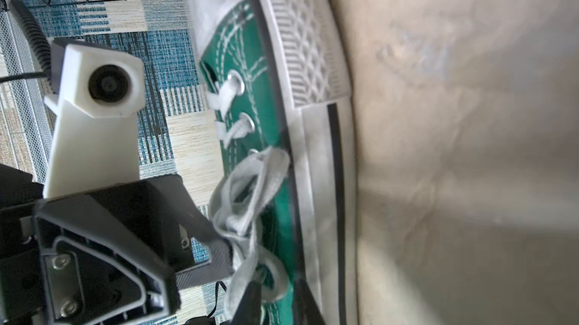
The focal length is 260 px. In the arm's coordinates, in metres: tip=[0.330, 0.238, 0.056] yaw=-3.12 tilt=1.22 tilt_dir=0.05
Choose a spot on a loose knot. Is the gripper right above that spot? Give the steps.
Loose knot: pixel (235, 216)
Where the gripper would land: (333, 274)
Gap right in the picture ≈ -0.026 m
Gap up in the picture ≈ 0.017 m
Picture right, in the arm's axes = (cos(yaw), sin(yaw)) = (cos(-3.12), sin(-3.12)) = (-1.000, -0.022)
Picture up, in the arm's axes = (-sin(yaw), cos(yaw)) = (0.022, -1.000)
Move = gap right * picture right + gap up * picture up = -0.026 * (-1.000, -0.022) + 0.017 * (0.022, -1.000) = (0.026, -0.016) m
New position = tip + move = (0.330, 0.238) + (0.026, -0.016) = (0.356, 0.222) m
Distance to move = sqrt(0.026^2 + (-0.016)^2) = 0.031 m
Lined up (within 0.02 m)? 0.031 >= 0.02, so no
